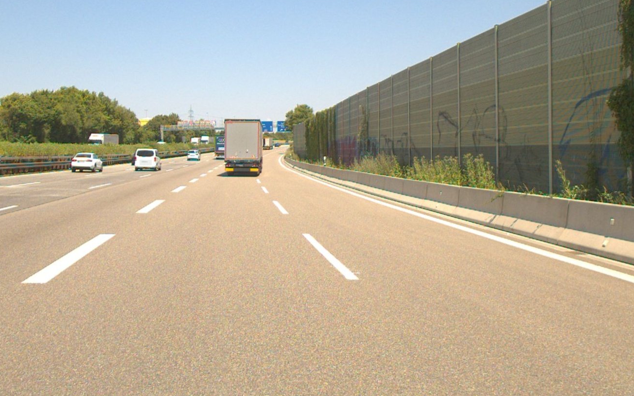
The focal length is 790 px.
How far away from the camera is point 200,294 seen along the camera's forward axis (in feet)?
29.1

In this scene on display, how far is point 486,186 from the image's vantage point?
21.9 m

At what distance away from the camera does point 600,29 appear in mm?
17918

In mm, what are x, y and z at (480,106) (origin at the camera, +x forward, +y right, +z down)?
(26261, 5427, -2916)

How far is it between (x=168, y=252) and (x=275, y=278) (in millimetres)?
3003

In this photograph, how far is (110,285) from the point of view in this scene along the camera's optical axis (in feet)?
30.5

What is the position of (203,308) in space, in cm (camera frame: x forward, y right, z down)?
(812, -117, 109)

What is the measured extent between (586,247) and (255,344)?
30.6 ft

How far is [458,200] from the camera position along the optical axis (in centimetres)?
2232

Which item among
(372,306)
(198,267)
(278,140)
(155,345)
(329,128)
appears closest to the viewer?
(155,345)

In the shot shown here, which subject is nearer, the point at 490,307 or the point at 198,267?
the point at 490,307

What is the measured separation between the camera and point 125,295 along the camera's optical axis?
28.6ft

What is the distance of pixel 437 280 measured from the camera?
33.6ft

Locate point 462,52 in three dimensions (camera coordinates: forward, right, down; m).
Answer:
(28.12, 5.18, -4.97)

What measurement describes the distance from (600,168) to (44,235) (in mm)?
12141

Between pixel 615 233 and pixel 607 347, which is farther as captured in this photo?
pixel 615 233

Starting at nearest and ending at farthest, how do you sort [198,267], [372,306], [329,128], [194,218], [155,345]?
[155,345]
[372,306]
[198,267]
[194,218]
[329,128]

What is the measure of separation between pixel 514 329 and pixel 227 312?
2723 mm

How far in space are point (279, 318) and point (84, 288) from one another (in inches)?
108

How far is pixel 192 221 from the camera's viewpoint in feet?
61.2

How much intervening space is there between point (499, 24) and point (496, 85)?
1.81 m

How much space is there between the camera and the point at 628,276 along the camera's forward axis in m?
10.9
